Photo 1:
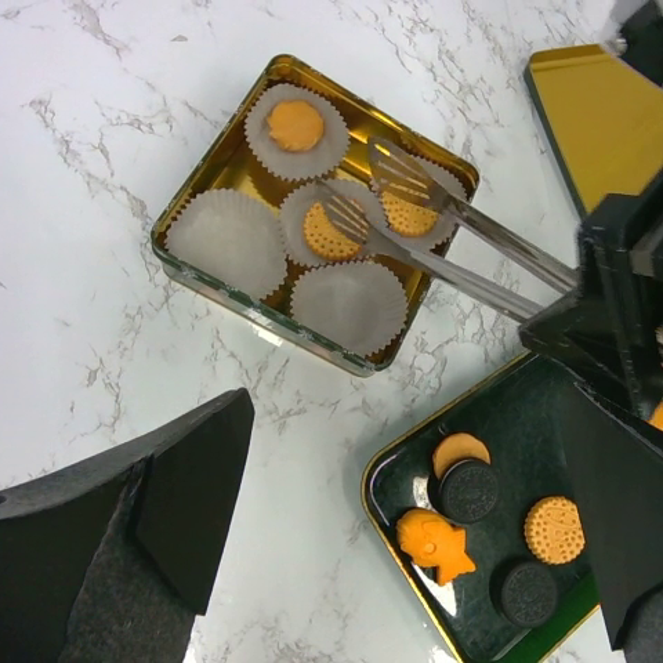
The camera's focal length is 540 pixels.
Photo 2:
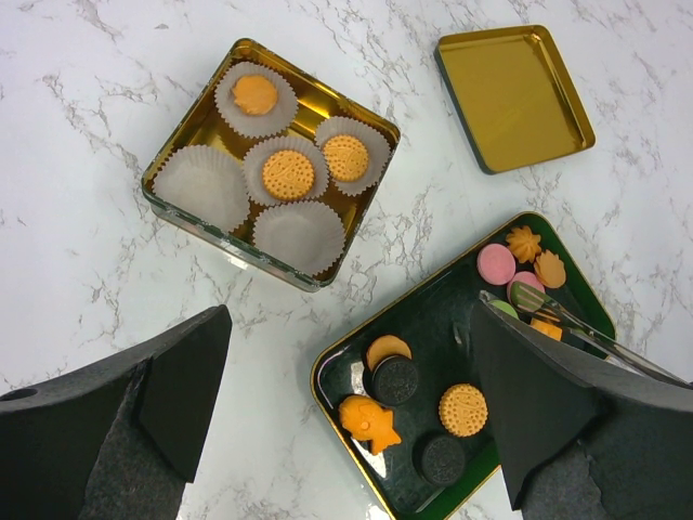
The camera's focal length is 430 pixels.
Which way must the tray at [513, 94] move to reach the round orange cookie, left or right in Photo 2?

left

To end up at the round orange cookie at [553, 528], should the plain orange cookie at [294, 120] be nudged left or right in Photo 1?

right

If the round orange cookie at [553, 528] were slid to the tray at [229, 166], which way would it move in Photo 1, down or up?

up

